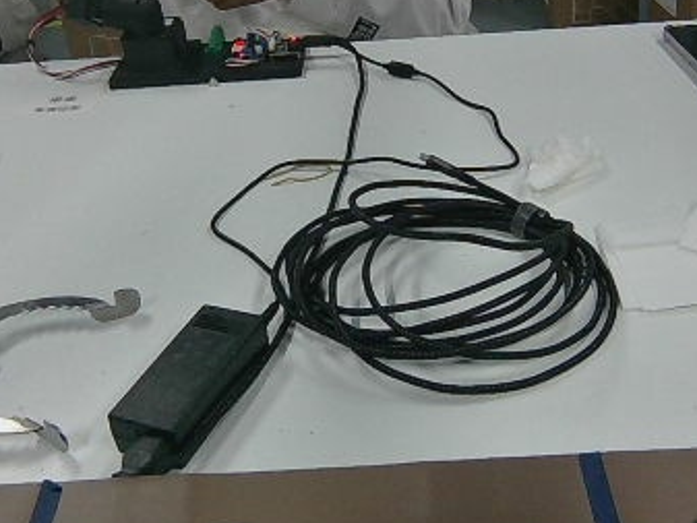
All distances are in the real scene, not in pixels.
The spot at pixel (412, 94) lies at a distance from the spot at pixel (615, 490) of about 23 in.
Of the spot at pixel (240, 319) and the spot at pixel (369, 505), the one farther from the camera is the spot at pixel (240, 319).
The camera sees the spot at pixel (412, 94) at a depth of 36 in.
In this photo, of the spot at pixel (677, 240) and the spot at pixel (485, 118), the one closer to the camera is the spot at pixel (677, 240).
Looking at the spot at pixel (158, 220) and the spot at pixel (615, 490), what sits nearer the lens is the spot at pixel (615, 490).
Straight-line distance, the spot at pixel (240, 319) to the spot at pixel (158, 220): 8 in.
